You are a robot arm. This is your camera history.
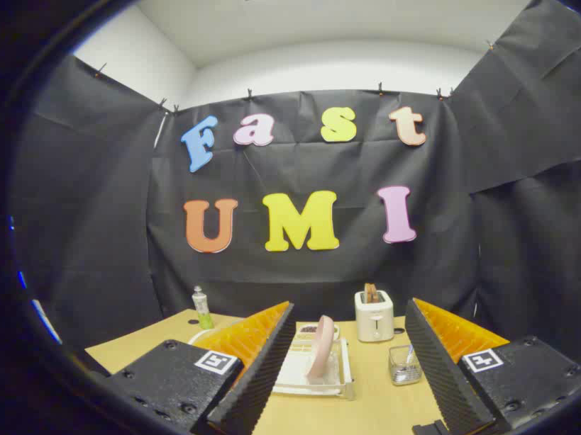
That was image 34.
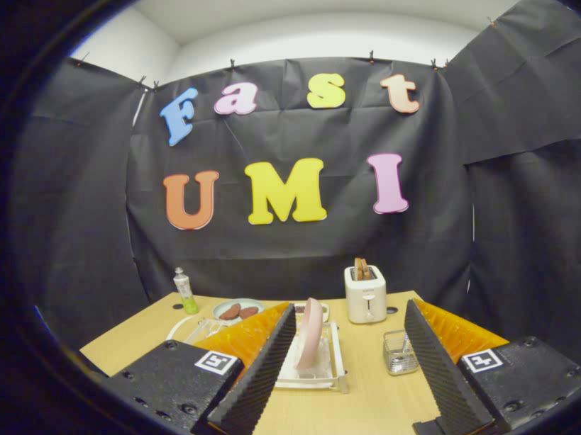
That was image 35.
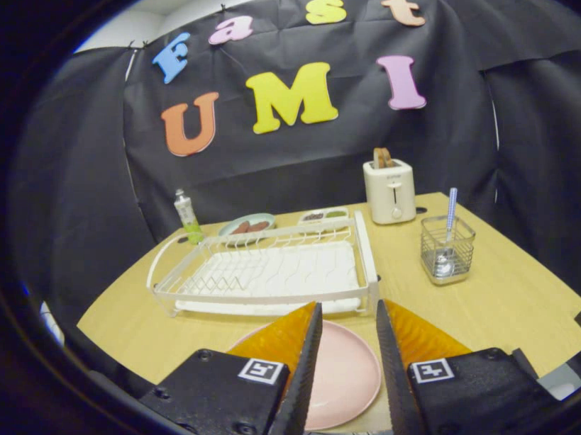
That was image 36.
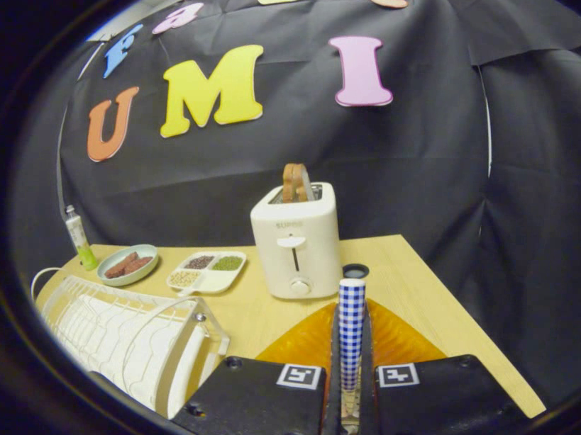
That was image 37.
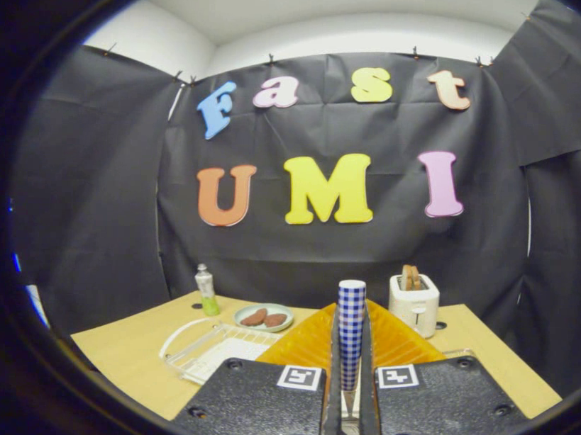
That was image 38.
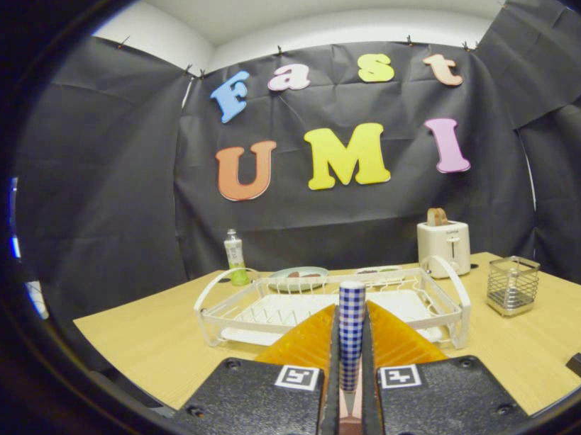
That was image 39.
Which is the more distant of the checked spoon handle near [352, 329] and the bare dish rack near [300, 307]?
the bare dish rack
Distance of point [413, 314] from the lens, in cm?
approximately 34.5 cm
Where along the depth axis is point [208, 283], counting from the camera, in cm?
approximately 80.5 cm
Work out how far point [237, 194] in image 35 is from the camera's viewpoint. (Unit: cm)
approximately 101.2 cm
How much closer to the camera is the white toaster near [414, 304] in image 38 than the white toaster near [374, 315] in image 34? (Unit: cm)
16.9 cm
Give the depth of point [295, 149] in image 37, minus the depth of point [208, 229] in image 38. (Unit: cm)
-43.4 cm
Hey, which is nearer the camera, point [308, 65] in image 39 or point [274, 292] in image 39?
point [274, 292] in image 39
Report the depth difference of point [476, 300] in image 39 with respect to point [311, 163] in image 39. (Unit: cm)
approximately -61.3 cm
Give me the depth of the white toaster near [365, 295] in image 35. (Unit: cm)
approximately 63.1 cm
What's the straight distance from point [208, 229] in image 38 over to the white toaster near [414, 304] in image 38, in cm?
approximately 89.9 cm
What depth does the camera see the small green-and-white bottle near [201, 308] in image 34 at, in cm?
approximately 81.3 cm
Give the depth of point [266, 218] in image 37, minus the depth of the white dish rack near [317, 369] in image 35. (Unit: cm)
-10.2 cm
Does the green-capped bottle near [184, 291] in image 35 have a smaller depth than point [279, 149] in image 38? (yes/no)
yes
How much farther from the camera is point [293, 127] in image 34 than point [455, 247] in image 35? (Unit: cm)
27.4 cm
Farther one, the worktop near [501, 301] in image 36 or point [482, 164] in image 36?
point [482, 164] in image 36
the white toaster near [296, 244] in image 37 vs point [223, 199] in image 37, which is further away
point [223, 199] in image 37
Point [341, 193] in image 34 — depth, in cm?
approximately 105.1 cm
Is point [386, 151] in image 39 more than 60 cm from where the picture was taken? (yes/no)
yes
